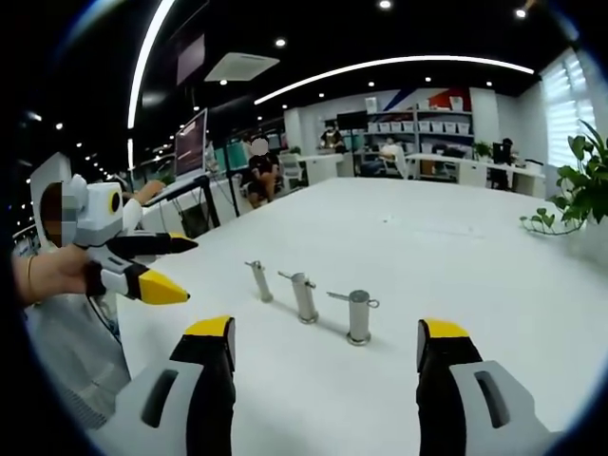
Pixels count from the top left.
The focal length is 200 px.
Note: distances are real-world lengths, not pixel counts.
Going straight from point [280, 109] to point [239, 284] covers 6.667 m.
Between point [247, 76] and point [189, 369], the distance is 4.087 m.
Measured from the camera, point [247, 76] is 2.691 m away.
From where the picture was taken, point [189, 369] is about 0.072 m away.
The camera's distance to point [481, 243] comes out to 0.319 m.
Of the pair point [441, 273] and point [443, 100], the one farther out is point [443, 100].
